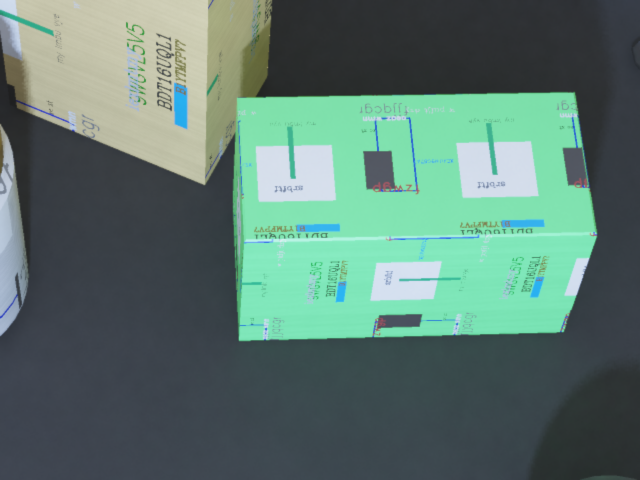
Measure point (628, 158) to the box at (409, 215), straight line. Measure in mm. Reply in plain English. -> The vector from point (628, 158) to the box at (409, 215) has a length of 153 millimeters.
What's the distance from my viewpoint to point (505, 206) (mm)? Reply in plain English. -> The distance from the camera to point (505, 206) is 733 millimeters.
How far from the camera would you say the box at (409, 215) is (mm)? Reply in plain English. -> Along the camera's viewing axis, the box at (409, 215) is 728 millimeters out.
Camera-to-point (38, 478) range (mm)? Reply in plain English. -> The distance from the camera to point (38, 478) is 748 millimeters.
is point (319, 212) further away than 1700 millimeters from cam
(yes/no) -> No
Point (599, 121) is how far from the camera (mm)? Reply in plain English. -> The distance between the lens and point (599, 121) is 850 millimeters.
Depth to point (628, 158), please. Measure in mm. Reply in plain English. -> The distance between the lens and point (628, 158) is 841 millimeters.
